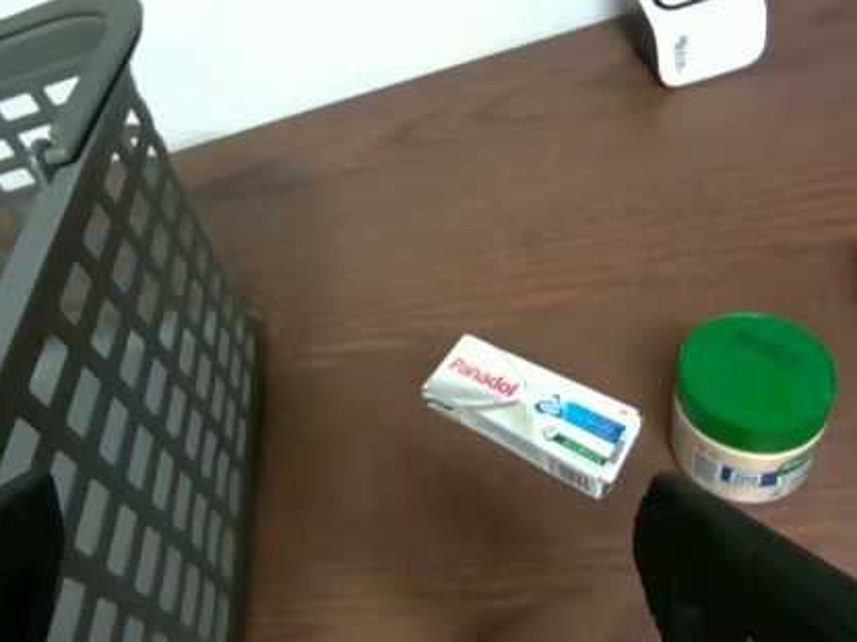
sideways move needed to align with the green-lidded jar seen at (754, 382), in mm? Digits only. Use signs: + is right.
187
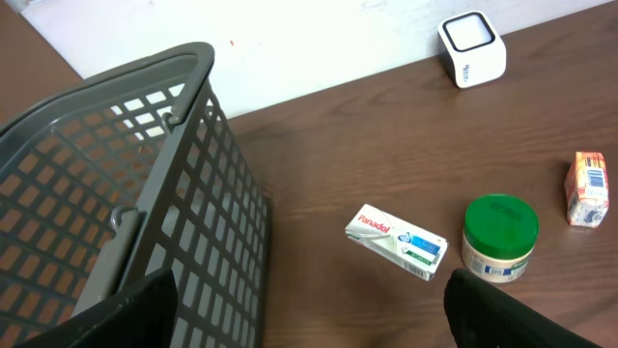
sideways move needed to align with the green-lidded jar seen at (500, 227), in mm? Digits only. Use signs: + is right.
187
